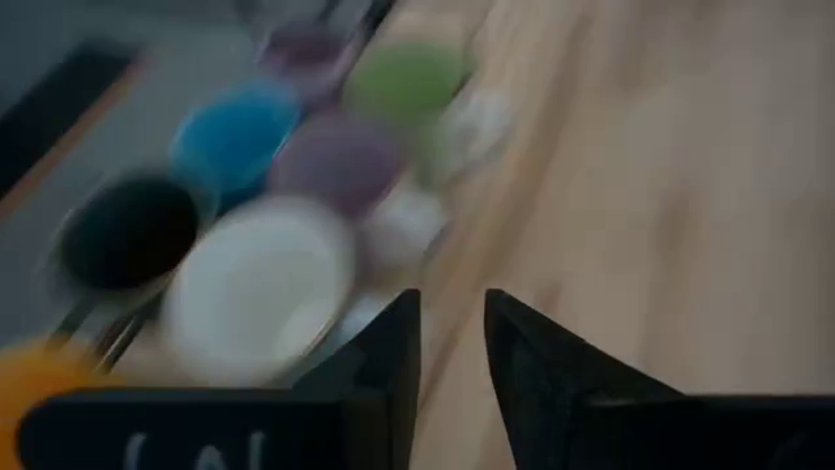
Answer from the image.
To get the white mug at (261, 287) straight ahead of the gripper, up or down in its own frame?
It's down in the gripper's frame.

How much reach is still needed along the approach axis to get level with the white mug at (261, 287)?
8.4 cm along the approach axis.

